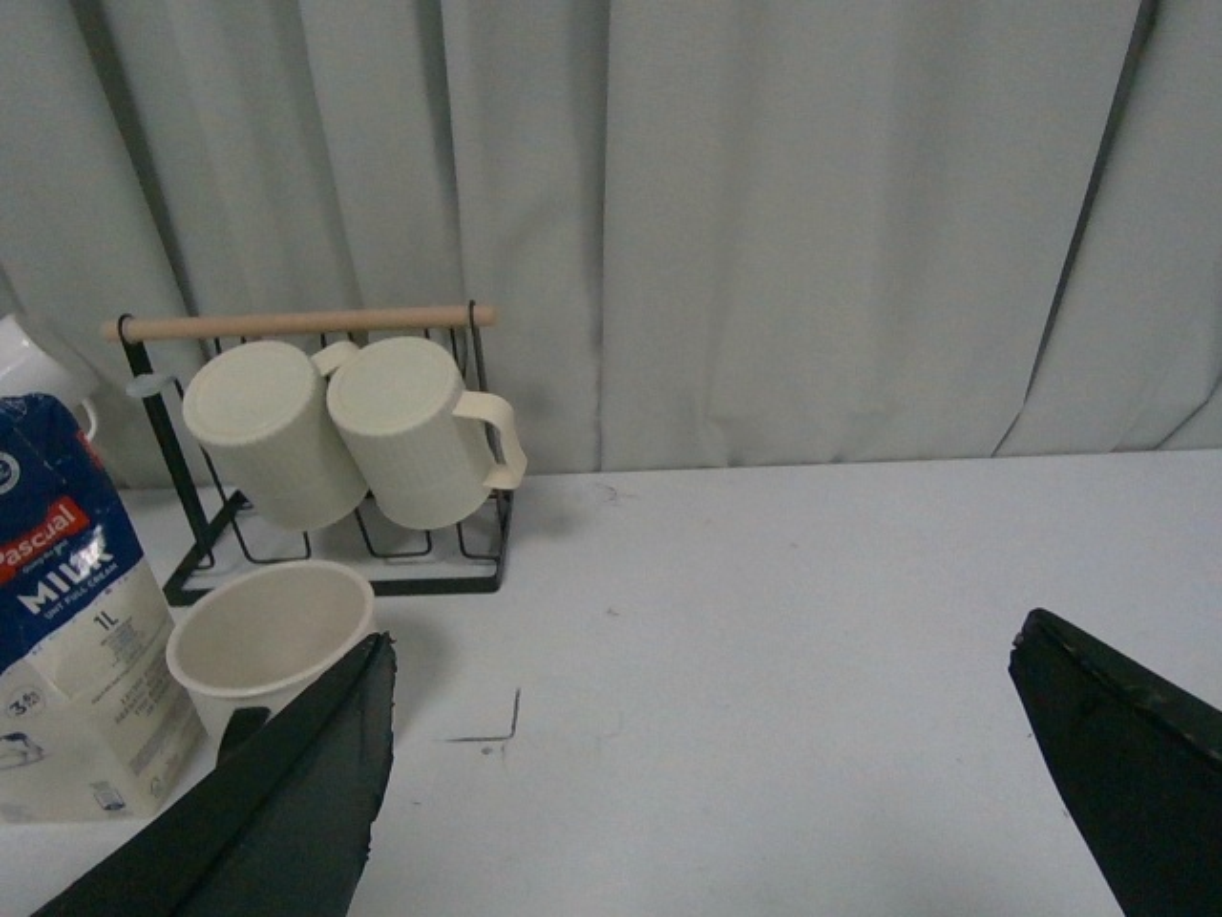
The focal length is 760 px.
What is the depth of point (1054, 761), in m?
0.092
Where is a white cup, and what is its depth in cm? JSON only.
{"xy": [405, 411], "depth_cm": 41.5}
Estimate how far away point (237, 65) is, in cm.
44.0
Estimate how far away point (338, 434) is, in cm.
44.0
